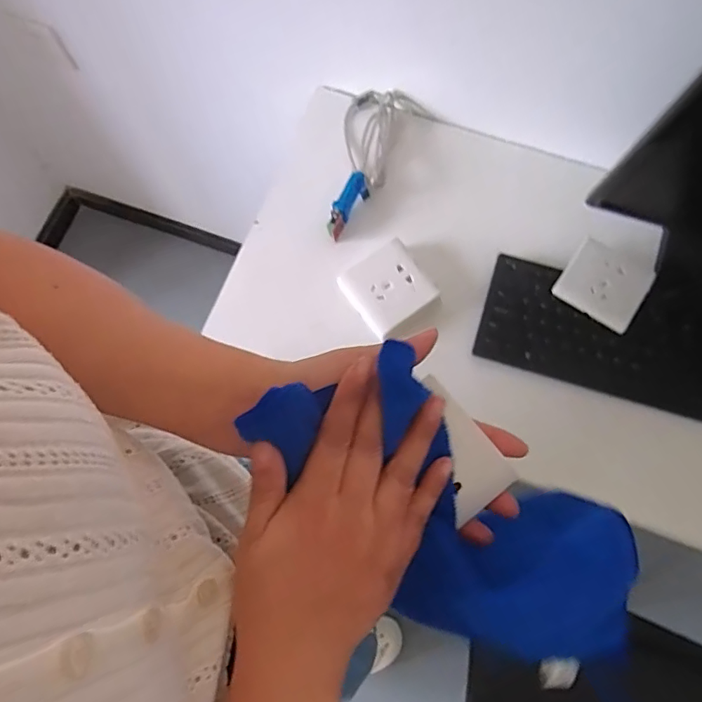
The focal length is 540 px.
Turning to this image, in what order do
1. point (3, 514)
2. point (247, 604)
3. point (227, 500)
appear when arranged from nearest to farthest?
1. point (3, 514)
2. point (247, 604)
3. point (227, 500)

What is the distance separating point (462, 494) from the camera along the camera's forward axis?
33.2 cm

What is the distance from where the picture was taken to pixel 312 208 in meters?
0.66

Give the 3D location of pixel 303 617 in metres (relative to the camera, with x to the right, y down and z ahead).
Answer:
(-0.024, 0.136, 0.276)

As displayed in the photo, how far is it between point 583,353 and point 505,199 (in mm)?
207

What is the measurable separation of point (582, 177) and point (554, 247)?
0.12 meters

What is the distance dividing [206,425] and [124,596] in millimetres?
118

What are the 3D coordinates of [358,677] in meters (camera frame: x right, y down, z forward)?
(0.010, 0.427, 0.704)

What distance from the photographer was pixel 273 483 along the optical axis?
0.29m

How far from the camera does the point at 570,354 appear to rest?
0.59 m

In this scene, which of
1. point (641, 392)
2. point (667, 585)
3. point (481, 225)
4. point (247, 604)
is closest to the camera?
point (247, 604)

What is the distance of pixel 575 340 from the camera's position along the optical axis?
1.950 ft

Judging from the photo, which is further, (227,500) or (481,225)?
(481,225)

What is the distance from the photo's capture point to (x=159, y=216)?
1.48 meters

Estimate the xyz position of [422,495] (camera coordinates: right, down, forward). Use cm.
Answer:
(4.2, 8.4, 31.4)

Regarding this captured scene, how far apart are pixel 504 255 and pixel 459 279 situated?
0.06 metres

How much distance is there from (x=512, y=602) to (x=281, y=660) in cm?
13.1

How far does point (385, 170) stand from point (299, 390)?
465 millimetres

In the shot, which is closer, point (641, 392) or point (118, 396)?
point (118, 396)

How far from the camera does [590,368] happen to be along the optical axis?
58.7cm

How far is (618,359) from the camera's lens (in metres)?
0.58

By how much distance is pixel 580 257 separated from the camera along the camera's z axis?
611 millimetres

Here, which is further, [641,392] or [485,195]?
[485,195]
